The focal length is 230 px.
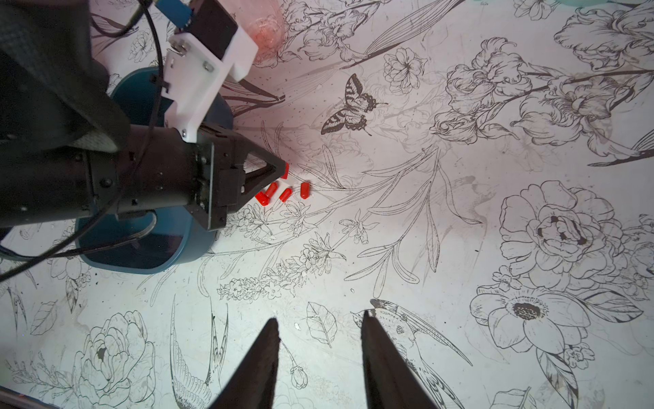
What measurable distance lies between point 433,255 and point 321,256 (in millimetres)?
127

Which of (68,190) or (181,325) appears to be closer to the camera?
(68,190)

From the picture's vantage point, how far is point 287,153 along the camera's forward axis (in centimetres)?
31.6

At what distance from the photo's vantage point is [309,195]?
298mm

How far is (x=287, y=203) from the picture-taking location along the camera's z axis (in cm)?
30.2

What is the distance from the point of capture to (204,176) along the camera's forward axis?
0.570ft

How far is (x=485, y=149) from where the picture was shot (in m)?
0.266

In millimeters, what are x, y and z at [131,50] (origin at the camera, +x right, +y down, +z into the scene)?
(-347, -256, 422)

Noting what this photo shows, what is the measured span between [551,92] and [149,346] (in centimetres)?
57.5

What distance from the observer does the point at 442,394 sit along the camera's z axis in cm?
22.9

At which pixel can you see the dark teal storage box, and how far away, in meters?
[141, 248], 0.329 meters

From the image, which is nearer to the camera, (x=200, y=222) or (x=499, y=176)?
(x=200, y=222)

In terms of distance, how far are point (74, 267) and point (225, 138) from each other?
386 mm

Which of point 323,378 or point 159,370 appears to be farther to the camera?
point 159,370

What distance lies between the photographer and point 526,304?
230mm

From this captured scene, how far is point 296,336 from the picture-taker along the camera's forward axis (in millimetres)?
268

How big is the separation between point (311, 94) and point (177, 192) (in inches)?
8.91

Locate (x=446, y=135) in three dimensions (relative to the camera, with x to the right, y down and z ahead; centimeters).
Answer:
(15.1, -7.3, 27.8)
